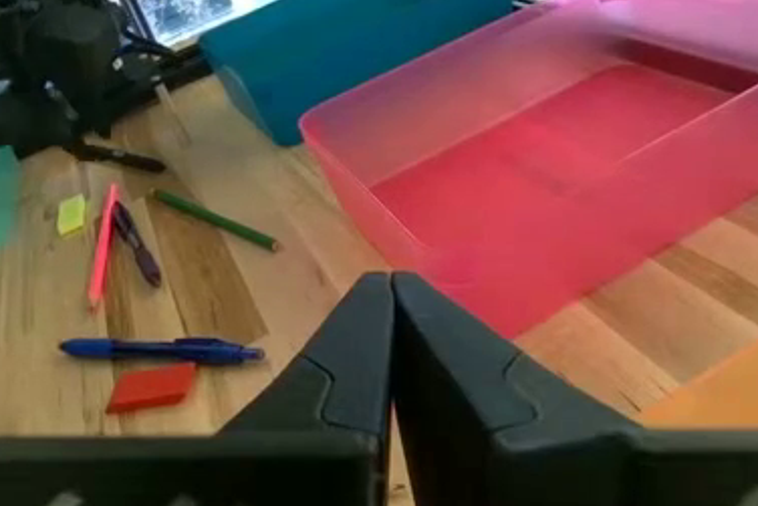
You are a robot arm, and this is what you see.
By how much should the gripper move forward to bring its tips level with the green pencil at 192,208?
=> In the gripper's forward direction, the gap from the tips to the green pencil at 192,208 measures 35.7 cm.
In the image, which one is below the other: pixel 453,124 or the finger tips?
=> In the image, the finger tips are below pixel 453,124.
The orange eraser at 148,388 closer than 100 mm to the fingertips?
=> no
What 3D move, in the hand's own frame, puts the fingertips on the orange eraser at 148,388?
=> In the end effector's own frame, reaching the orange eraser at 148,388 takes a move of 10.8 cm to the left, 16.3 cm down and 18.8 cm forward.
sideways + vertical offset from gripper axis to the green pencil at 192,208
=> The in-plane displacement from the gripper axis to the green pencil at 192,208 amounts to 11.7 cm to the left and 13.1 cm down.
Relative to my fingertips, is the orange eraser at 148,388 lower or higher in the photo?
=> In the photo, the orange eraser at 148,388 appears lower than the fingertips.
